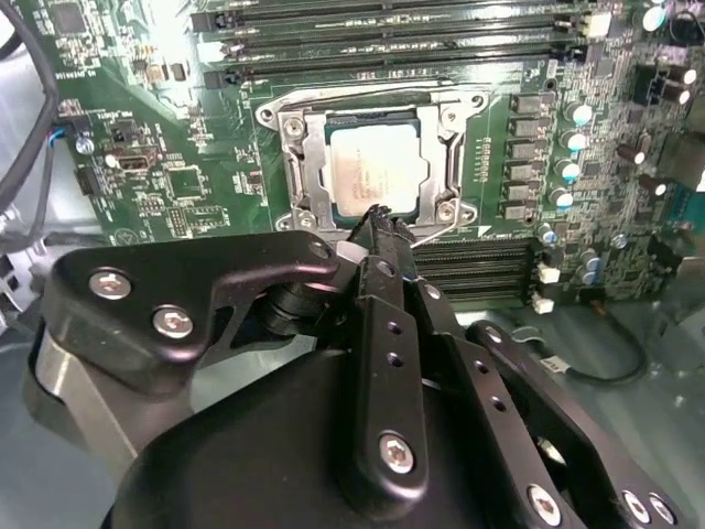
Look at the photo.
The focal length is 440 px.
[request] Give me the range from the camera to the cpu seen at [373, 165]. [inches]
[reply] 7.9 inches or so.
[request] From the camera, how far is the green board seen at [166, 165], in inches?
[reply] 8.2 inches from the camera.
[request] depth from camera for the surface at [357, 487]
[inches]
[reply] Its depth is about 2.3 inches.
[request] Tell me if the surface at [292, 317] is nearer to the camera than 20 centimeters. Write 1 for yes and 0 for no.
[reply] 1
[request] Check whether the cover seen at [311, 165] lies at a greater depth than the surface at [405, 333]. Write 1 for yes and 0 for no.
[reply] 1
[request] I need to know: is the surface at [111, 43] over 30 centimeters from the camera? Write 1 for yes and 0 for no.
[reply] 0
